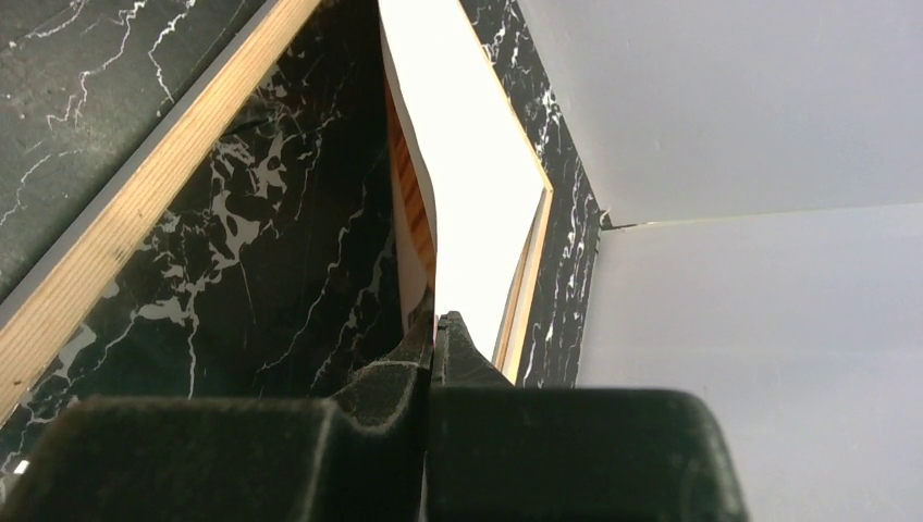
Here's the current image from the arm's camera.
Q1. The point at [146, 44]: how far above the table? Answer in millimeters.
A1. 0 mm

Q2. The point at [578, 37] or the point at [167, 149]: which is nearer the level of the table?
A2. the point at [167, 149]

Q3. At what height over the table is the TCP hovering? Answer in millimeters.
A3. 125 mm

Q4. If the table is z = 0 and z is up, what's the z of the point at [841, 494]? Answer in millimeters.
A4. 279 mm

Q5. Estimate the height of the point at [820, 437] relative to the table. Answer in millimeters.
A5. 268 mm

